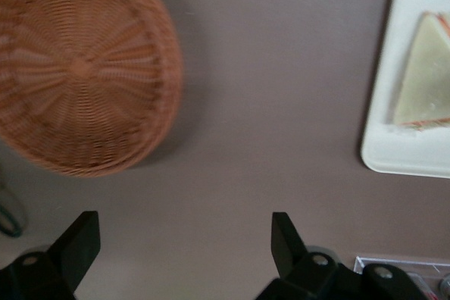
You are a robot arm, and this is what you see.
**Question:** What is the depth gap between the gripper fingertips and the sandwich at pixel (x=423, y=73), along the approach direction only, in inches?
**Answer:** about 9.3 in

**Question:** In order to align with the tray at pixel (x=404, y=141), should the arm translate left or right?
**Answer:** right

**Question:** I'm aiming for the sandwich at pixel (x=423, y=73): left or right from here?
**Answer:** right

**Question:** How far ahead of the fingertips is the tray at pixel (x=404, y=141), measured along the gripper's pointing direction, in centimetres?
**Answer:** about 24.6 cm

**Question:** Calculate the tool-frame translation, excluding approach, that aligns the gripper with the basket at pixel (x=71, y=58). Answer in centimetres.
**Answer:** 18.0 cm to the left, then 9.9 cm up

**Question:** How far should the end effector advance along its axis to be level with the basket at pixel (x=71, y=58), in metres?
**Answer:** about 0.267 m

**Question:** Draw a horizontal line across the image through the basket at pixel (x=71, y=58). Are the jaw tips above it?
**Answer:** no

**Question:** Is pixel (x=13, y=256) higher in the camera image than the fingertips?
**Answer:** no

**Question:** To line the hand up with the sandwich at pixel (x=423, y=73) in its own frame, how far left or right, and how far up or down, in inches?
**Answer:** 11.6 in to the right, then 3.1 in up

